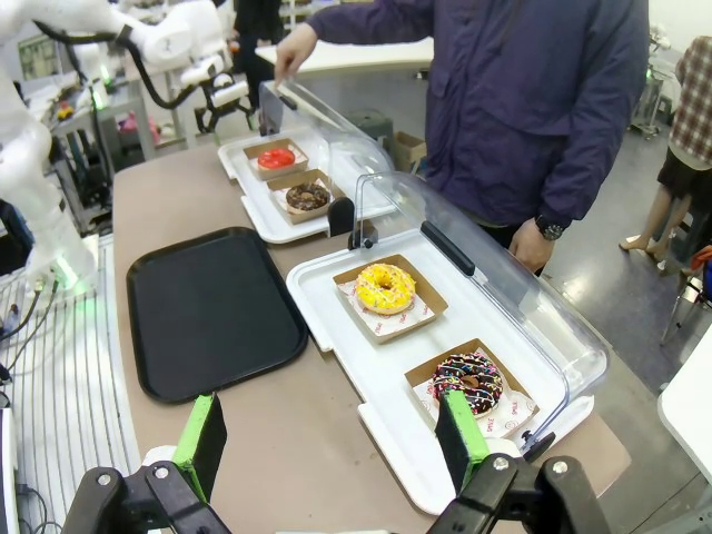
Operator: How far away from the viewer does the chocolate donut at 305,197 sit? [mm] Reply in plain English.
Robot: The camera sees the chocolate donut at 305,197 at a depth of 813 millimetres.
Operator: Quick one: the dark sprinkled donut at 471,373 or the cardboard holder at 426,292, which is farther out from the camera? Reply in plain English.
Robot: Looking at the cardboard holder at 426,292 and the dark sprinkled donut at 471,373, the one further back is the cardboard holder.
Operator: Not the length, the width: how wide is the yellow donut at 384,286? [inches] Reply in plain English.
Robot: The width of the yellow donut at 384,286 is 3.5 inches.
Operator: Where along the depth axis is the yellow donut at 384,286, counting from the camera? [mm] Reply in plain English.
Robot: The distance between the lens and the yellow donut at 384,286 is 636 millimetres.
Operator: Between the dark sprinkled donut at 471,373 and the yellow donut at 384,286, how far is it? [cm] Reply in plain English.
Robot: Straight-line distance, the yellow donut at 384,286 to the dark sprinkled donut at 471,373: 20.3 centimetres.
